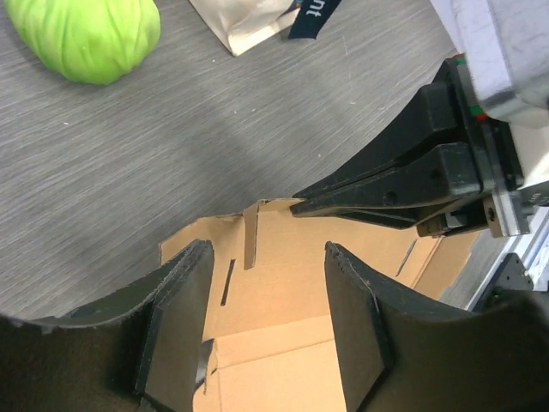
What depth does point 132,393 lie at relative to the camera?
70 mm

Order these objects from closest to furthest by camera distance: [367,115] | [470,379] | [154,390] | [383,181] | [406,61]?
[470,379] < [154,390] < [383,181] < [367,115] < [406,61]

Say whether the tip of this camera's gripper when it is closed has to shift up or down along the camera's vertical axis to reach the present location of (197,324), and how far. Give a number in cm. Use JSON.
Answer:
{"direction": "down", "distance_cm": 2.4}

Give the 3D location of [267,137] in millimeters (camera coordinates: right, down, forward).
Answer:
(-9, -75, 359)

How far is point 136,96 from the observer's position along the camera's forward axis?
0.30 m

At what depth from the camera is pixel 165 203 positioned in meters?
0.30

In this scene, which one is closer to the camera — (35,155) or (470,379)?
(470,379)

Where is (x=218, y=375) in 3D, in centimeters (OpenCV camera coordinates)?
(-4.9, 14.5, 29.0)

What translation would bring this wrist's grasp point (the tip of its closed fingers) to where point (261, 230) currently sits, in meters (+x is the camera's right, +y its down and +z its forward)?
(-0.007, -0.002, 0.090)

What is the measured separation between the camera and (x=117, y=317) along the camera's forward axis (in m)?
0.07

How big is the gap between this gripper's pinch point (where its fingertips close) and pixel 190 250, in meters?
0.04

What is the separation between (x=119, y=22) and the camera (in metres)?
0.23

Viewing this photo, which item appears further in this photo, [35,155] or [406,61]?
[406,61]

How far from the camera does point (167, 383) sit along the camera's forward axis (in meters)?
0.09

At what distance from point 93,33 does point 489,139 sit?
0.24 meters

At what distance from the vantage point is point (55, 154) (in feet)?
0.87

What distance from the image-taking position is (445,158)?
0.442ft

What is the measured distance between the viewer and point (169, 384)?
0.09 meters

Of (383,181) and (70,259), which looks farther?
(70,259)

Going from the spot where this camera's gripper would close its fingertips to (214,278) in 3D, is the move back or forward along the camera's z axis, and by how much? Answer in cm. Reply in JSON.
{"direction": "forward", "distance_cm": 10.0}

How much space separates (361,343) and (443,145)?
0.09m

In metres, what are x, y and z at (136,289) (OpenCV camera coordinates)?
(-0.037, 0.022, 0.090)

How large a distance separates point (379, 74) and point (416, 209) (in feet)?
1.07

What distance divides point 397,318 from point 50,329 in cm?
5.8

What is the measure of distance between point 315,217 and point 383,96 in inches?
11.08

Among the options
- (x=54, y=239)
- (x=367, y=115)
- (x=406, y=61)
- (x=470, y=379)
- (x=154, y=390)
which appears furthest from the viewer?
(x=406, y=61)

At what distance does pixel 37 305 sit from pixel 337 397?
0.28m
